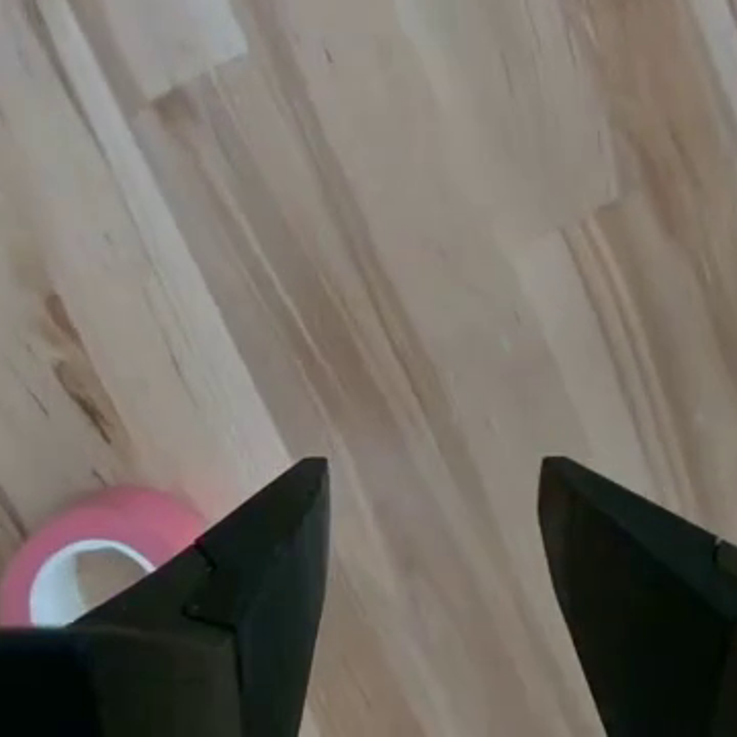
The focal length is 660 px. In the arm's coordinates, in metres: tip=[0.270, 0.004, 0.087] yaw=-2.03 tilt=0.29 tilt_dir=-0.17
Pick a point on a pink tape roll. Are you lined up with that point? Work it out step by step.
Pink tape roll: at (134, 523)
Going straight down, the gripper lands at: (441, 401)
Gap right in the image ≈ -0.091 m
Gap up in the image ≈ -0.035 m
Image right, in the arm's axes = (cos(yaw), sin(yaw)) = (cos(-2.03), sin(-2.03)) = (-0.443, -0.896)
Image up, in the arm's axes = (-sin(yaw), cos(yaw)) = (0.896, -0.443)
Move = gap right × image right + gap up × image up = -0.091 × (-0.443, -0.896) + (-0.035) × (0.896, -0.443) = (0.009, 0.097) m
New position = tip + move = (0.270, 0.004) + (0.009, 0.097) = (0.279, 0.101) m
Distance to move = √(0.009² + 0.097²) = 0.097 m
Lined up (within 0.02 m)? 0.097 ≥ 0.02, so no
